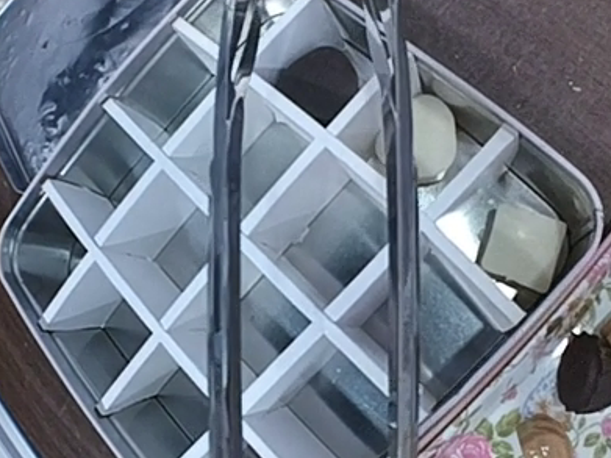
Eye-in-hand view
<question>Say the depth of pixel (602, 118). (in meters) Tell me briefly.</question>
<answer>About 0.200 m.</answer>
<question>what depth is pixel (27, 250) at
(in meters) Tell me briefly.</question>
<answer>Looks like 0.220 m.</answer>
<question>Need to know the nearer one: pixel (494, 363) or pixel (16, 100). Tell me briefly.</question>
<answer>Looks like pixel (494, 363).</answer>
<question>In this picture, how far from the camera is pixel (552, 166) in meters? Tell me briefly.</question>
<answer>Maybe 0.159 m.</answer>
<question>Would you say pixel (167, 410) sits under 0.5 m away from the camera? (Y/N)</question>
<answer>Y</answer>
